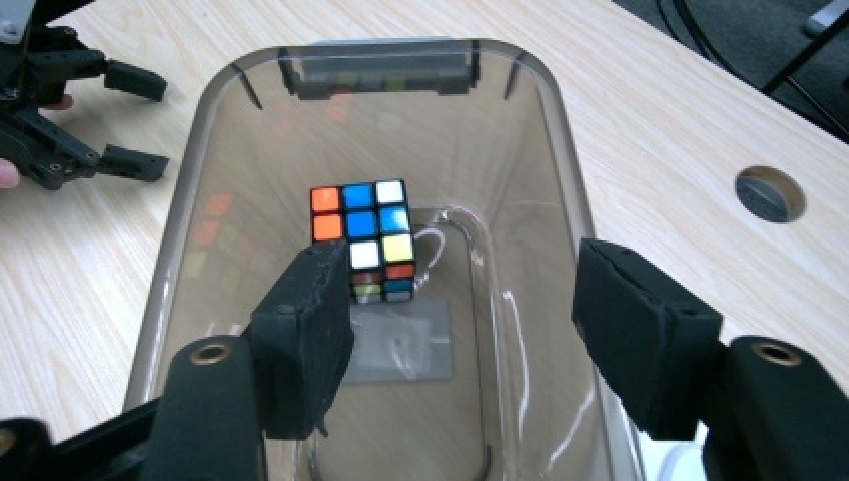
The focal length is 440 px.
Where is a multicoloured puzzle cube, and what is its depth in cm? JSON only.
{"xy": [361, 211], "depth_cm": 24.8}
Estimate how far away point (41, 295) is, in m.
0.295
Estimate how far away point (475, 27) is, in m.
0.398
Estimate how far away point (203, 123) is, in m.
0.190
